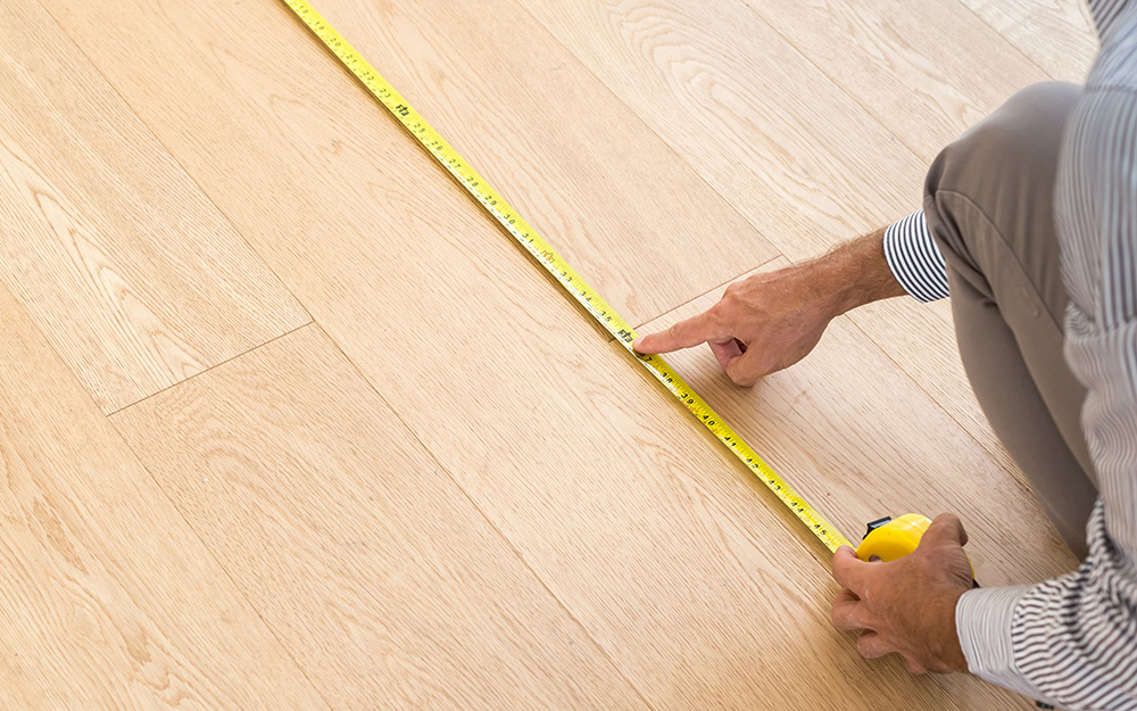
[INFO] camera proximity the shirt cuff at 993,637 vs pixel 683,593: the shirt cuff at 993,637
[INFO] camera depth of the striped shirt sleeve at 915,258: 5.2 ft
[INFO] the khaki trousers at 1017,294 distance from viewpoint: 4.5 ft
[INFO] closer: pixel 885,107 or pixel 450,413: pixel 450,413
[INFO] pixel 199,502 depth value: 5.1 ft
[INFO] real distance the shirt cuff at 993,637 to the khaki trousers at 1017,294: 0.9 ft
